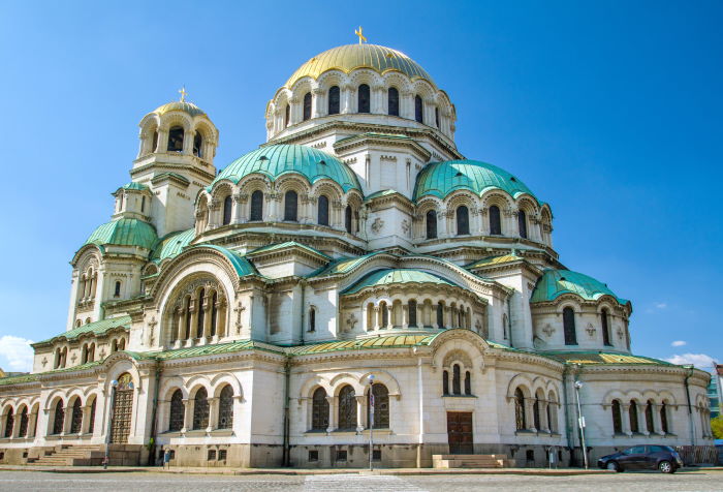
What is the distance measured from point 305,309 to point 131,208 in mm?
20960

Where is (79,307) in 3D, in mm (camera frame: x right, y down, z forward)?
(-19302, 4199, 45875)

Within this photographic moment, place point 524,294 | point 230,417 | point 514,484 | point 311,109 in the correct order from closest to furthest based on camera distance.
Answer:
1. point 514,484
2. point 230,417
3. point 524,294
4. point 311,109

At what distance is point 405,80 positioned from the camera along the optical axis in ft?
146

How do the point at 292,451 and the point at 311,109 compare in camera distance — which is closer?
the point at 292,451

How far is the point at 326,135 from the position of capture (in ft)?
141

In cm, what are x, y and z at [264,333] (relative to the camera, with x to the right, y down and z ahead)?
(-465, 420, 3234)

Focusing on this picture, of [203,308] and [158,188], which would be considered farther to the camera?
[158,188]

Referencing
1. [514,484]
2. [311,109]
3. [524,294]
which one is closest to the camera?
[514,484]

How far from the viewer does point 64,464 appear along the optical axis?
29.1 metres

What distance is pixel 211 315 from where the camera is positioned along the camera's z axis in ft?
109

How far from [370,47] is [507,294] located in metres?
20.9

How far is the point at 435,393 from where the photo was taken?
27.5m

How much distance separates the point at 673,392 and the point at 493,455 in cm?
1326

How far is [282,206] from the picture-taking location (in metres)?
36.7

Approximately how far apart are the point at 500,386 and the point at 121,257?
27.7 m

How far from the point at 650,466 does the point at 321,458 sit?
13.2 metres

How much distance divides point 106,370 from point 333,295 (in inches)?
457

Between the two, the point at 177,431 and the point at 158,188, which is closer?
the point at 177,431

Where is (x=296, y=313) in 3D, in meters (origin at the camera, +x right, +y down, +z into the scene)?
(-3.12, 3.27, 32.44)

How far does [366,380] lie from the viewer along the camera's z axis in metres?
28.2

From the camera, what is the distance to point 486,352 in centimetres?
2853

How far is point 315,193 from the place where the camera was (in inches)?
1455
